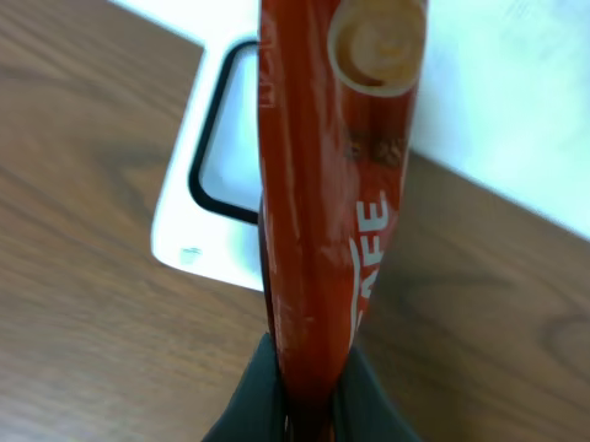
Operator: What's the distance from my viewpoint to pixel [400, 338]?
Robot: 0.265 m
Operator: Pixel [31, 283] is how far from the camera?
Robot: 0.214 m
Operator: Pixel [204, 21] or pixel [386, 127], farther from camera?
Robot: Pixel [204, 21]
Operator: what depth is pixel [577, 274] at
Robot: 0.319 m
